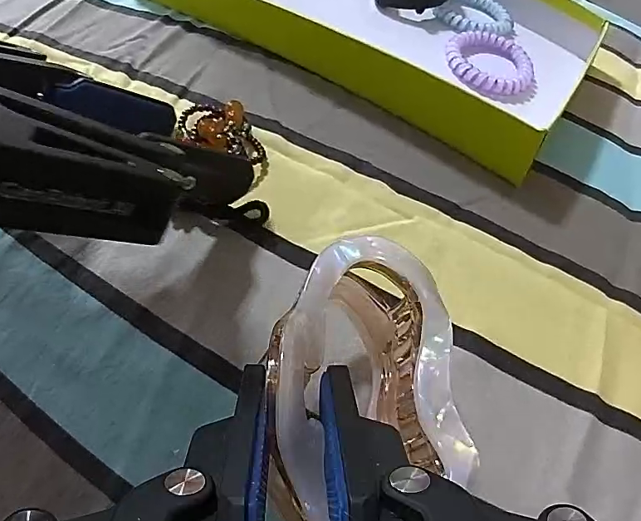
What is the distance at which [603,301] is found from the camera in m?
0.19

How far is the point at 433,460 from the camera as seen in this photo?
0.376ft

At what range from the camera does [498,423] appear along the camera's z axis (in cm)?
15.8

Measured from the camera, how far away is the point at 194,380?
0.16 metres

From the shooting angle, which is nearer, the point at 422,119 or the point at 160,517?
the point at 160,517

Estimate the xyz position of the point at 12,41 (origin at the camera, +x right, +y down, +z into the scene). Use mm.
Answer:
(-195, -140, 262)

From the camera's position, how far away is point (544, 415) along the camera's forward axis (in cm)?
16.0

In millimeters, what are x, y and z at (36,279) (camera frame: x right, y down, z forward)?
(-109, 8, 176)

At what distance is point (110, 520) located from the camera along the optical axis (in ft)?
0.23

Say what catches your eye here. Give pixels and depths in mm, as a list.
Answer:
- green tray (335,38): 219 mm

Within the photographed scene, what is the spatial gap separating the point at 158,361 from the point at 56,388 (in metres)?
0.04

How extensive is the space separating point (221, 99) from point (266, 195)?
2.58 inches

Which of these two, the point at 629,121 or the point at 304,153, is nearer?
the point at 304,153

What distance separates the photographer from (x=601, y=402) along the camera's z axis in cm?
16.2

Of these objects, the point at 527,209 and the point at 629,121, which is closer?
the point at 527,209

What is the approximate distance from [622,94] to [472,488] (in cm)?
25.4

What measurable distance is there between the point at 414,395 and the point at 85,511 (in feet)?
0.35

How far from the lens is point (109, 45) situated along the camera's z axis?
259 millimetres
